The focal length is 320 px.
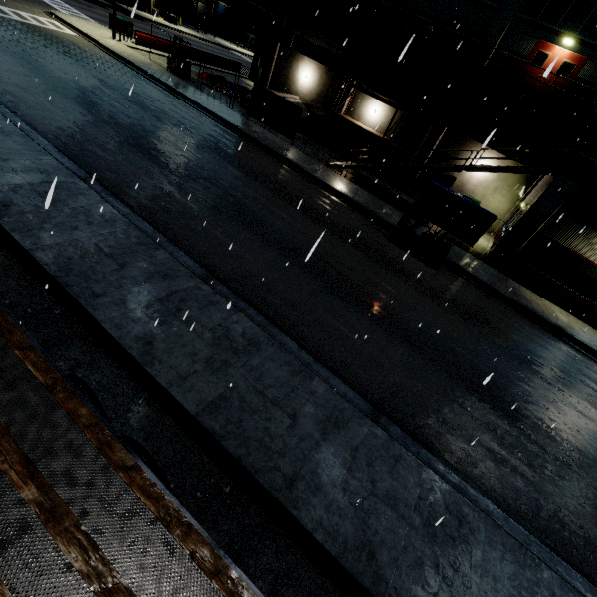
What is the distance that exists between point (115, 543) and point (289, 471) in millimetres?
2754

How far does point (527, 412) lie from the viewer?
29.9 ft

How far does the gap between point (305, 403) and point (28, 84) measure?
17455mm

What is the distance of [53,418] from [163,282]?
4.20 metres

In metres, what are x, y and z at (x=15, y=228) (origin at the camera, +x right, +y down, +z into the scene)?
(-6.07, -1.49, 6.77)

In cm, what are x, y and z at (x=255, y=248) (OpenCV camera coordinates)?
(-141, -161, 1030)

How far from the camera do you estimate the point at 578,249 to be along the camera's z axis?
15.6 metres

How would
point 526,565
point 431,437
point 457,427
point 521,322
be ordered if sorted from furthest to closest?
point 521,322, point 457,427, point 431,437, point 526,565

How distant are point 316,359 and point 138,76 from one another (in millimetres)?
23430

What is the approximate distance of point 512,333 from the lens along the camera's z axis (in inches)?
499

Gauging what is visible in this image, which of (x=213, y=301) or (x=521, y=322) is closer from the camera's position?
(x=213, y=301)

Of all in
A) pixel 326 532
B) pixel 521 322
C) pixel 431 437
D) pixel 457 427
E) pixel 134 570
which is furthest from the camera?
pixel 521 322

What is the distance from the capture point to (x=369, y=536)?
4.78m

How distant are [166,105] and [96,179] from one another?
11324 mm

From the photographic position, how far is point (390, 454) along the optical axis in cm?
602

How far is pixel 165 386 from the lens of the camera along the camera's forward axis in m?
5.36

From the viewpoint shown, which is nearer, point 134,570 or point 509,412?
point 134,570

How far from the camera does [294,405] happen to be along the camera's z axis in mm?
6037

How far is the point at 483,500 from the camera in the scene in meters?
5.98

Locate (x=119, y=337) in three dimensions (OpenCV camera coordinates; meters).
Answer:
(-3.25, 0.72, 5.73)

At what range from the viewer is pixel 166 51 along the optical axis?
29288 millimetres

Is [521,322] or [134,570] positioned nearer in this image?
[134,570]

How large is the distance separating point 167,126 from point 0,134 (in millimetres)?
7785
